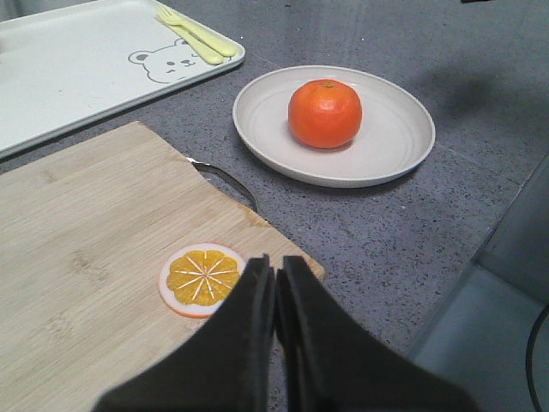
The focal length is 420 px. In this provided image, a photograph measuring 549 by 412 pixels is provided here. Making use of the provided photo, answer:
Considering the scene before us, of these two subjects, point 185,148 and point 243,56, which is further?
point 243,56

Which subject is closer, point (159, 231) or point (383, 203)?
point (159, 231)

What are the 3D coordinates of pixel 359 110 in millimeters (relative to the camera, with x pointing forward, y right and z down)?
(399, 80, -73)

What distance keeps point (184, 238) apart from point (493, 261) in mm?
1288

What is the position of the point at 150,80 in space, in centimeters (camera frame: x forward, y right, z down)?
(49.1, -14.5, -12.4)

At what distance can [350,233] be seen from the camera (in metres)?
0.343

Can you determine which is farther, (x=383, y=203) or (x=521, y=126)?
(x=521, y=126)

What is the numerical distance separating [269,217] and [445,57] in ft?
1.318

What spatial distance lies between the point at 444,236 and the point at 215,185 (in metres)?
0.197

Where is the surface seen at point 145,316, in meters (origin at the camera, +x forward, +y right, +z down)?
(0.261, -0.080, 0.080)

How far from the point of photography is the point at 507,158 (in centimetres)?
43.1

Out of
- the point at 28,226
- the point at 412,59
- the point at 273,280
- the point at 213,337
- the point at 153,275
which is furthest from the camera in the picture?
the point at 412,59

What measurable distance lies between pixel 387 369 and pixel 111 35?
60.2 cm

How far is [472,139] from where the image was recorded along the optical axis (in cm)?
45.3

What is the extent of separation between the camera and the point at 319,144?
0.402 m

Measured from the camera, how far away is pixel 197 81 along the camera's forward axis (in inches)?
19.75

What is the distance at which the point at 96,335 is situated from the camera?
25.1 centimetres

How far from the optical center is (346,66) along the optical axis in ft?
1.837

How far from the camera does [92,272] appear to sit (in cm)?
28.1

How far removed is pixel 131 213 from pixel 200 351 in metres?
0.268

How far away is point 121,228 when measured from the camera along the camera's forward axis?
12.21 inches

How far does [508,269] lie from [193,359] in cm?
146.2

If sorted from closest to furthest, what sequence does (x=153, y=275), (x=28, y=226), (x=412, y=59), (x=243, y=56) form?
1. (x=153, y=275)
2. (x=28, y=226)
3. (x=243, y=56)
4. (x=412, y=59)
